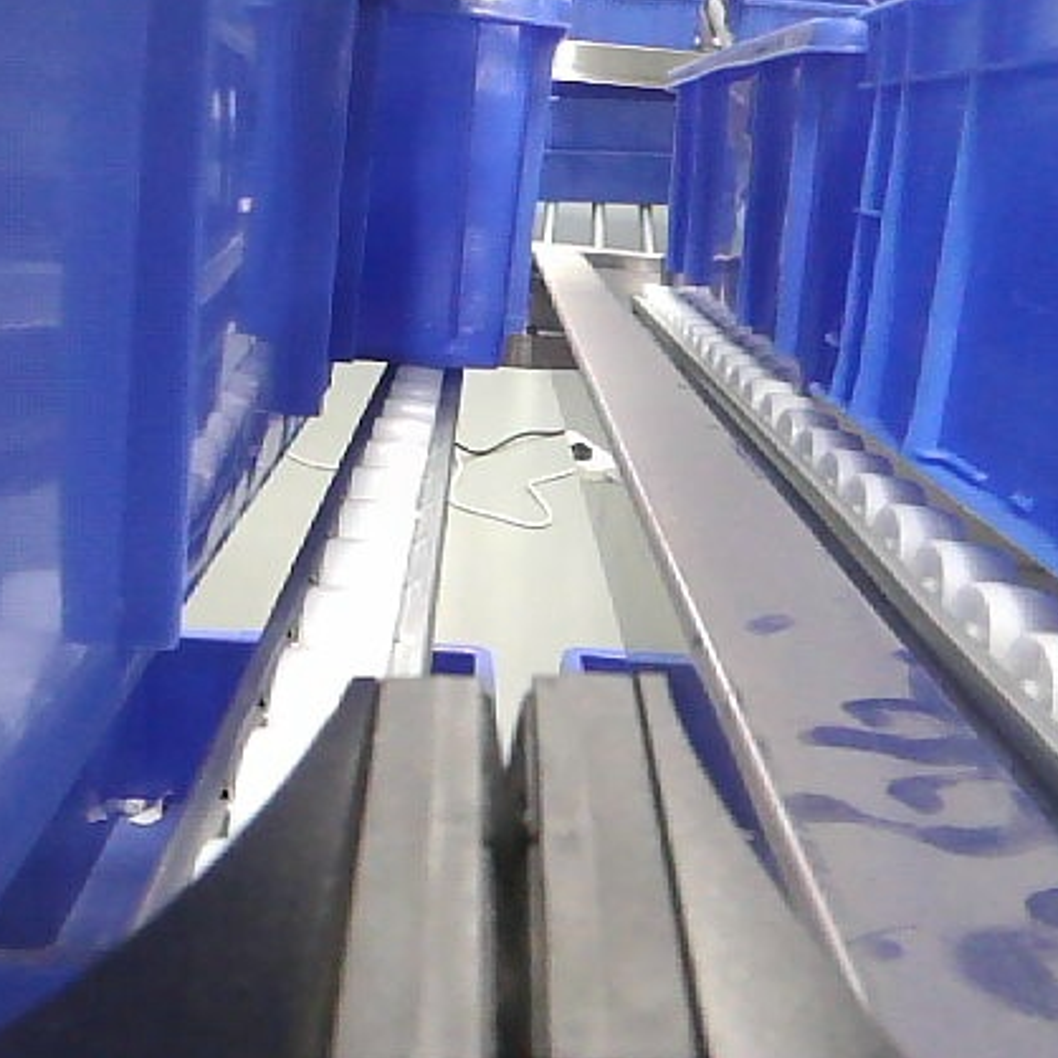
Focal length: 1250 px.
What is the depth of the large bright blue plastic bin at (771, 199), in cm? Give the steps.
Physical size: about 15.3 cm
Edge pixels: (769, 37), (774, 341)
Size in pixels = sqrt((774 - 769)^2 + (341 - 37)^2) = 304 px
Depth = focal length * physical size / size in pixels = 1250 * 15.3 / 304 = 62.9 cm
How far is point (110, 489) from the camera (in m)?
0.219
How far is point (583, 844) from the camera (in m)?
0.083
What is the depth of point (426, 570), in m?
0.375
